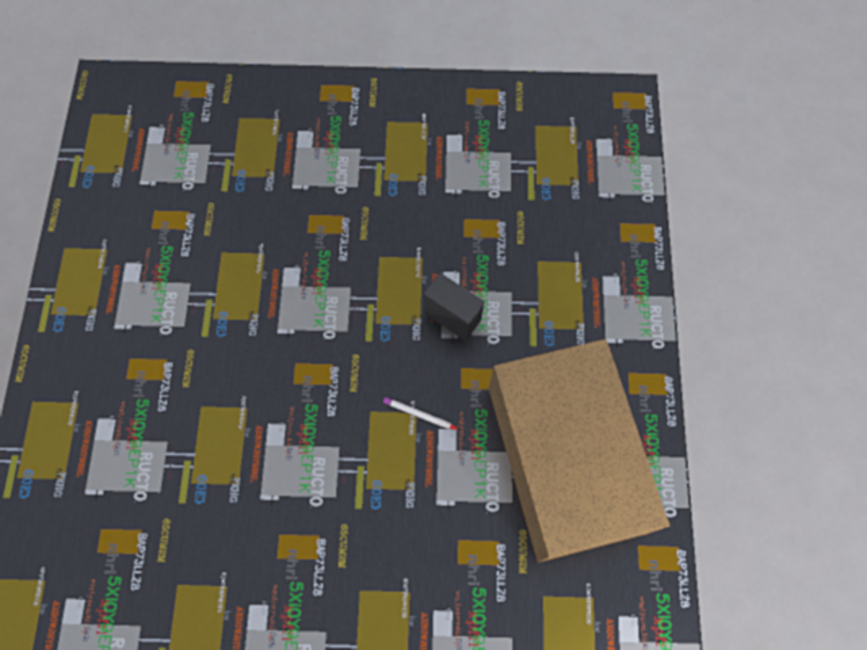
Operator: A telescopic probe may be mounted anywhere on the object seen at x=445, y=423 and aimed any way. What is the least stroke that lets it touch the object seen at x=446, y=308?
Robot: 12 cm
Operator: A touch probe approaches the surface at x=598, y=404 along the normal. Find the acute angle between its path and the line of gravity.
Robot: 0 deg
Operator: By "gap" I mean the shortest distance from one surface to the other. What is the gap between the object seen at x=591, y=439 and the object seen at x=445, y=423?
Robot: 6 cm
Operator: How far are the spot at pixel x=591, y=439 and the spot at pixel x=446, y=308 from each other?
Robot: 27 cm
